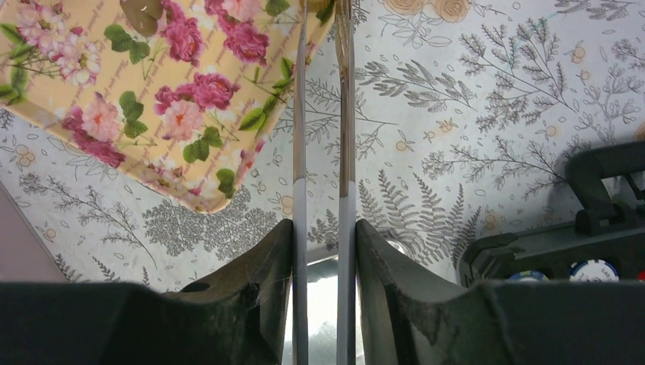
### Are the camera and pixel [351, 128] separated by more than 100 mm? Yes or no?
Yes

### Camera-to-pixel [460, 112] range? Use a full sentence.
Pixel [460, 112] has a depth from the camera of 282 mm.

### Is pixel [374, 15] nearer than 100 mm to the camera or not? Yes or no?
No

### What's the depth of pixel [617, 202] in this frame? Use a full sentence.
The camera sees pixel [617, 202] at a depth of 256 mm.

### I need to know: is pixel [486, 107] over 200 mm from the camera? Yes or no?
Yes

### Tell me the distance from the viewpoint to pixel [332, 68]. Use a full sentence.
Along the camera's viewing axis, pixel [332, 68] is 272 mm out.

